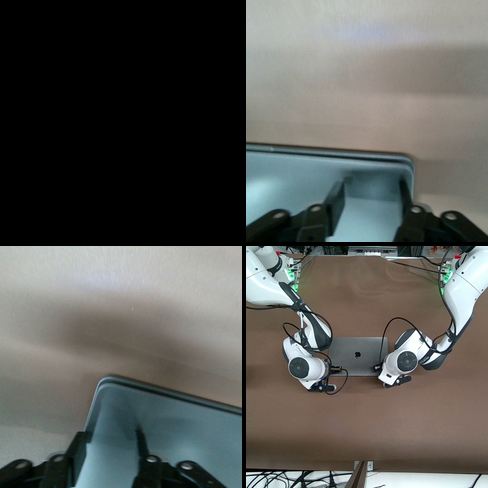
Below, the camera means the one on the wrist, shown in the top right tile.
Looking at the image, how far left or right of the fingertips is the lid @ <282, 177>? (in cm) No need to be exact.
left by 9
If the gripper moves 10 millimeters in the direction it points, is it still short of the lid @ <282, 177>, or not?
Yes.
